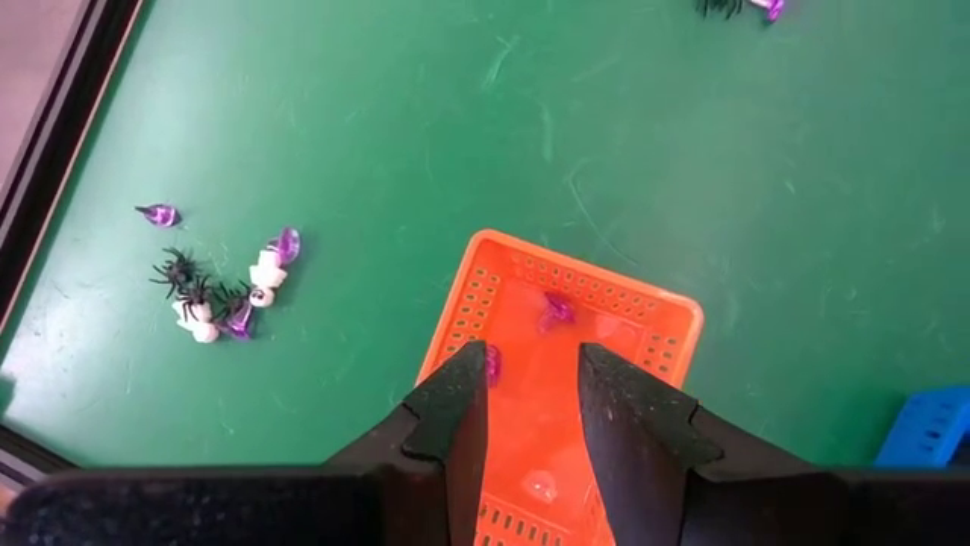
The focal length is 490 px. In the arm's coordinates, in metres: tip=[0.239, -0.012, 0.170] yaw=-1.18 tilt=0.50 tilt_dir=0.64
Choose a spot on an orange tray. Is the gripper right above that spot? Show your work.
Orange tray: pixel (607, 296)
Spot straight below the gripper: (549, 352)
Error right in the picture: about 0.030 m
Error up in the picture: about 0.028 m
Picture right, in the arm's axes = (cos(yaw), sin(yaw)) = (cos(-1.18), sin(-1.18)) = (0.381, -0.925)
Picture up, in the arm's axes = (-sin(yaw), cos(yaw)) = (0.925, 0.381)
Move = error right * picture right + error up * picture up = 0.030 * (0.381, -0.925) + 0.028 * (0.925, 0.381) = (0.037, -0.017) m
New position = tip + move = (0.239, -0.012) + (0.037, -0.017) = (0.276, -0.029) m
Distance to move = sqrt(0.037^2 + (-0.017)^2) = 0.041 m
Lined up (within 0.02 m)? 0.041 >= 0.02, so no
